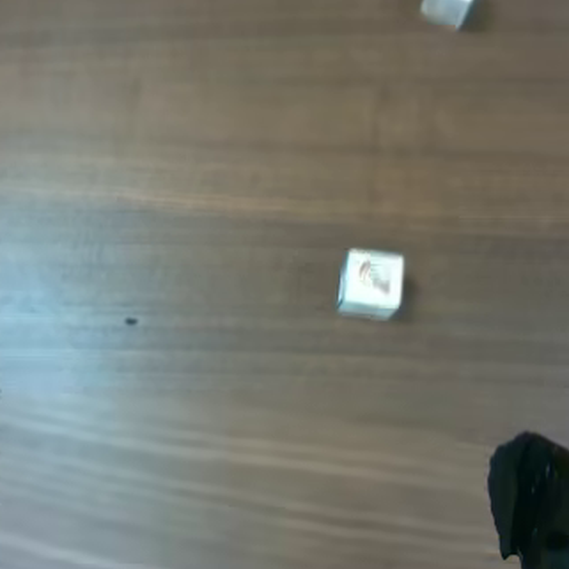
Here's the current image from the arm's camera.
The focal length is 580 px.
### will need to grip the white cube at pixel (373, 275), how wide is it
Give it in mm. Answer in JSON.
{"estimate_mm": 35}

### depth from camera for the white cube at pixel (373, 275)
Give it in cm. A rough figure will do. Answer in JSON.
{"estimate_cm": 32}

